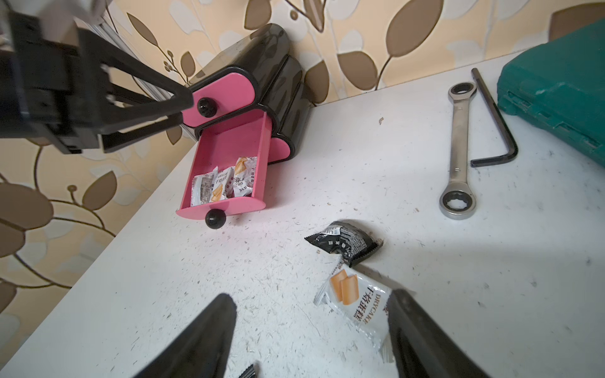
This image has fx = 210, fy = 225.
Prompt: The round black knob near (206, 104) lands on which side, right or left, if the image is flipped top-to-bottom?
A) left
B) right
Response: A) left

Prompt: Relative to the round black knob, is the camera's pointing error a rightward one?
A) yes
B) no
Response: A) yes

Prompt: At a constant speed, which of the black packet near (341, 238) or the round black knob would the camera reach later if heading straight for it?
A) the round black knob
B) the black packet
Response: A) the round black knob

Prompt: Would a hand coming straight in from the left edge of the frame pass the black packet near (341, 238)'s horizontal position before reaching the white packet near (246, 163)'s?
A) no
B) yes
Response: A) no

